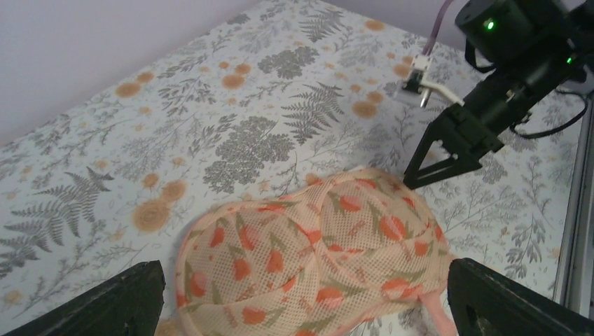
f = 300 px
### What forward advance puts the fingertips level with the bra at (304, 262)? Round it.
About 6in.

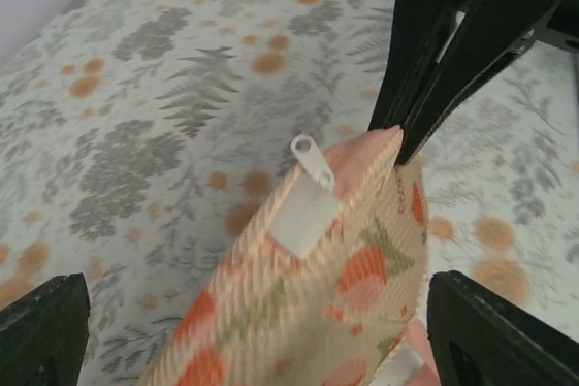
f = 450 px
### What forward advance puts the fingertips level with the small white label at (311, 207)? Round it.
About 2in.

